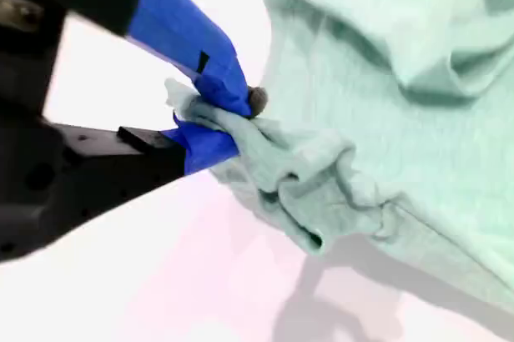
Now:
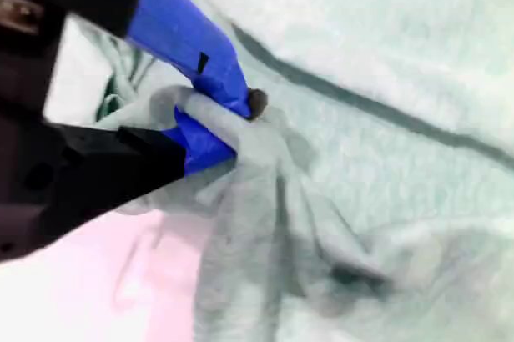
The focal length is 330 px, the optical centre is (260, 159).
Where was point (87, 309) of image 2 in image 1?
out of view
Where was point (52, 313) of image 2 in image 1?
out of view
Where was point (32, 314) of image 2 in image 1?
out of view
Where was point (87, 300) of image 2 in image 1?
out of view
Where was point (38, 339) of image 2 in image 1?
out of view
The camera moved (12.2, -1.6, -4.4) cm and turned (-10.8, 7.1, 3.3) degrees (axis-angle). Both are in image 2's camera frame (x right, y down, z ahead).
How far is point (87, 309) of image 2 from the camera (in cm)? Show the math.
Match in image 1: out of view, so can't triangulate
Estimated depth ≈ 14.9 cm
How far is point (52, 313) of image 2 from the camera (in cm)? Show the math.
Match in image 1: out of view, so can't triangulate
Estimated depth ≈ 16.7 cm
